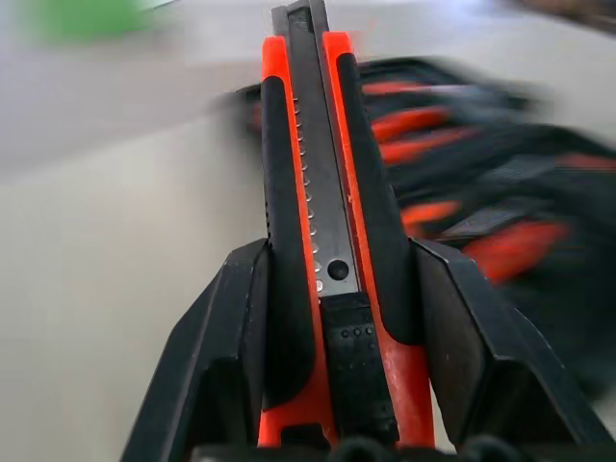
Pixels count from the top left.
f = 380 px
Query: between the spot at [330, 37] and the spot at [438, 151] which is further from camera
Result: The spot at [438, 151]
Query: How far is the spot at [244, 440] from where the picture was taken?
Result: 64 millimetres
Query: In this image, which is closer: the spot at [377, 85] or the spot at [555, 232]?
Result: The spot at [555, 232]
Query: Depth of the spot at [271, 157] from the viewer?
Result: 108 millimetres
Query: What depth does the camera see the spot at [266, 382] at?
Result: 76 millimetres
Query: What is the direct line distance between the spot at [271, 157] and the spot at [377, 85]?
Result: 237 millimetres
